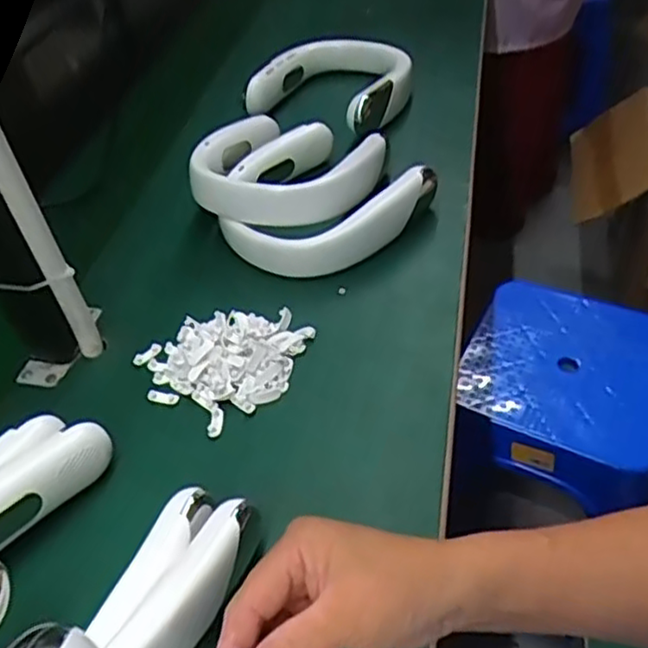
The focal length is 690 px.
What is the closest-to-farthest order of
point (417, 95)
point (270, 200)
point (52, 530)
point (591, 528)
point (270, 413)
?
1. point (591, 528)
2. point (52, 530)
3. point (270, 413)
4. point (270, 200)
5. point (417, 95)

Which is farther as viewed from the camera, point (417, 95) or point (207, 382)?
point (417, 95)

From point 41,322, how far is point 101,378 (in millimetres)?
72

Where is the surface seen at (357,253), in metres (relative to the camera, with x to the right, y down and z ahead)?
(0.033, -0.069, 0.675)

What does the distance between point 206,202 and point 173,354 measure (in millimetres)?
176

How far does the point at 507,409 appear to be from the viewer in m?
1.056

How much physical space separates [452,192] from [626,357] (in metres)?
0.421

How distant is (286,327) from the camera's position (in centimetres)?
64.0

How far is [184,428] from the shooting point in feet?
1.868

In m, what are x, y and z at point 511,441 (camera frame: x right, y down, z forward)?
(0.253, 0.158, 0.927)

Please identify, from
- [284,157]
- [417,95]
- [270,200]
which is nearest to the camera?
[270,200]

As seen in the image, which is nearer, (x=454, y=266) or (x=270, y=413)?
(x=270, y=413)

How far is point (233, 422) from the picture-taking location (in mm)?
574

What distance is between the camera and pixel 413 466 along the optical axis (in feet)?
1.775

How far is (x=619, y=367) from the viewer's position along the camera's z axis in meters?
0.990

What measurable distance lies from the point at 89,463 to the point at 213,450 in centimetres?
9.8

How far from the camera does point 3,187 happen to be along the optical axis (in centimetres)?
51.9

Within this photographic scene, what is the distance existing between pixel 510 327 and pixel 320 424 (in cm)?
58.0

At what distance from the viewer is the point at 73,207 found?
3.089ft

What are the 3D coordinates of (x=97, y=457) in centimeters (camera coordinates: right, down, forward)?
(-17.3, 10.2, 52.4)

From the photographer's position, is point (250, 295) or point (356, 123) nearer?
point (250, 295)

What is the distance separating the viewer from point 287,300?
67.5cm

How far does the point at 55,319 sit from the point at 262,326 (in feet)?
0.603
